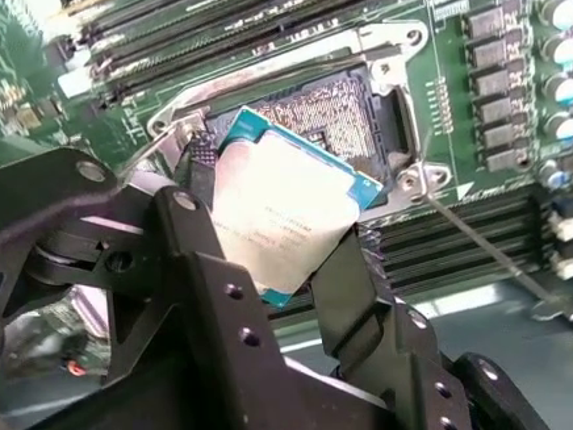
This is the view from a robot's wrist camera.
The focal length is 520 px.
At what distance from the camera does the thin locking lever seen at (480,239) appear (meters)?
Its depth is about 0.227 m.
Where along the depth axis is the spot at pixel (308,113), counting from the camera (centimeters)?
Depth: 19.1 cm.
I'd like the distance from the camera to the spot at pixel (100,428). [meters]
It's roughly 0.059 m from the lens.
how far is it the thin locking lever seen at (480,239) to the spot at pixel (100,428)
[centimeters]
Best guess: 19.8 cm.
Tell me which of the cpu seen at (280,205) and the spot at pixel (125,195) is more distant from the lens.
The cpu seen at (280,205) is further.
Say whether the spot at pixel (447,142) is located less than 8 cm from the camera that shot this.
no
